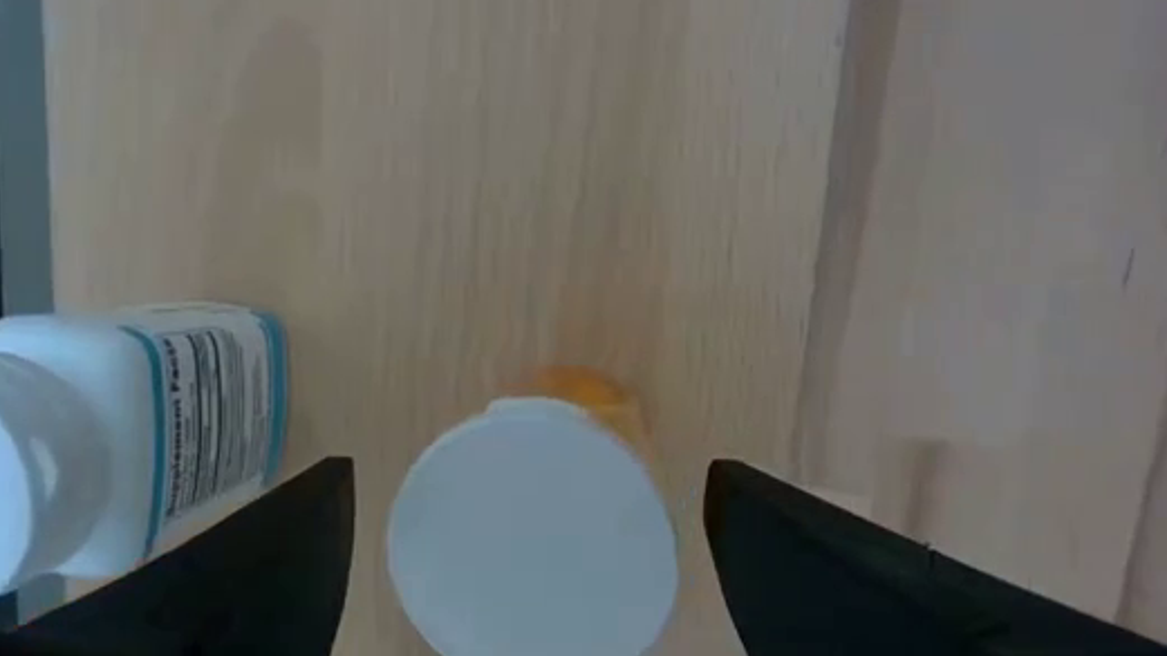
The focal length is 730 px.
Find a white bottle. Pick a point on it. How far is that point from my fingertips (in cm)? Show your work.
Where the fingertips would meet: pixel (547, 500), depth ≈ 11.0 cm
White bottle: pixel (50, 451), depth ≈ 10.3 cm
Ahead = object depth - fingertip depth = 10.3 - 11.0 = -0.7 cm
Right of the fingertips ≈ -7.2 cm
Down from the fingertips ≈ -0.8 cm
Total distance = √(ahead² + right² + down²) = √((-0.7)² + (-7.2)² + (-0.8)²) = 7.3 cm
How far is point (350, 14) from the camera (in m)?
0.158
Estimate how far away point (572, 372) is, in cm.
16.1
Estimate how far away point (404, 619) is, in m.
0.179
